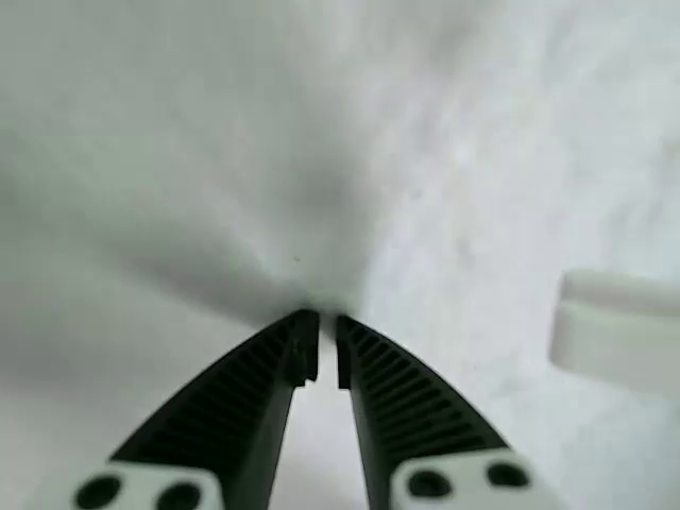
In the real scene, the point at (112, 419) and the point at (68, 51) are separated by 10 centimetres, point to point.
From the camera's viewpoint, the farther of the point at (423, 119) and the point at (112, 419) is the point at (112, 419).
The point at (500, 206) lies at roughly 10 centimetres from the camera.
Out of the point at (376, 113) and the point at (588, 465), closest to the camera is the point at (376, 113).
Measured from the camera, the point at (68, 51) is 8 centimetres away.
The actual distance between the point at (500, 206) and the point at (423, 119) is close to 3 centimetres.
